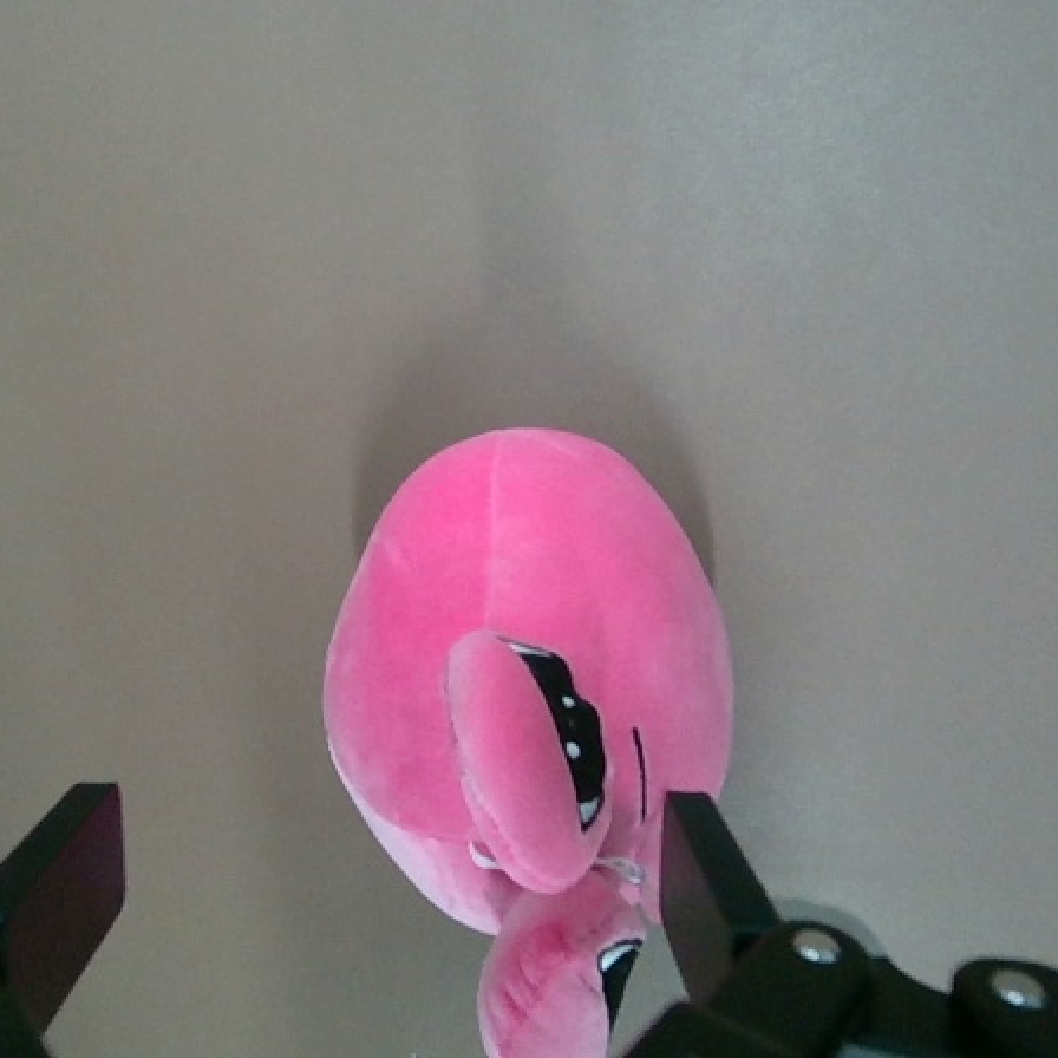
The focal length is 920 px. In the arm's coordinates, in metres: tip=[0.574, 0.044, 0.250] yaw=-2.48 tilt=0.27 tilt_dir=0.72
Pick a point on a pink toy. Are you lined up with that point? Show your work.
Pink toy: pixel (530, 678)
Spot straight below the gripper: (463, 747)
Error right in the image ~ 0.012 m
Error up in the image ~ 0.011 m
Image right, in the arm's axes = (cos(yaw), sin(yaw)) = (cos(-2.48), sin(-2.48)) = (-0.789, -0.614)
Image up, in the arm's axes = (-sin(yaw), cos(yaw)) = (0.614, -0.789)
Move = error right * image right + error up * image up = 0.012 * (-0.789, -0.614) + 0.011 * (0.614, -0.789) = (-0.003, -0.016) m
New position = tip + move = (0.574, 0.044) + (-0.003, -0.016) = (0.571, 0.028) m
Distance to move = sqrt((-0.003)**2 + (-0.016)**2) = 0.016 m
Lined up (within 0.02 m)? 0.016 < 0.02, so yes
